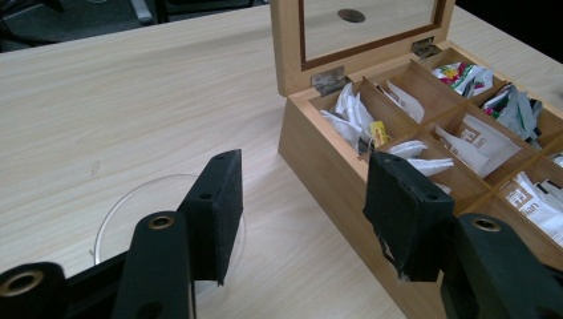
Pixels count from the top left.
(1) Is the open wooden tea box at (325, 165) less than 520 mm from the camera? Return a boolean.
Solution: true
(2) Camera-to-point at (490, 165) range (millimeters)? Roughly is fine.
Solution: 255
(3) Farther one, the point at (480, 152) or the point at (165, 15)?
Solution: point at (165, 15)
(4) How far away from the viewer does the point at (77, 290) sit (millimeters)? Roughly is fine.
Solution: 61
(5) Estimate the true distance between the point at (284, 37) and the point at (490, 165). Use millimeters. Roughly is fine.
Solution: 212
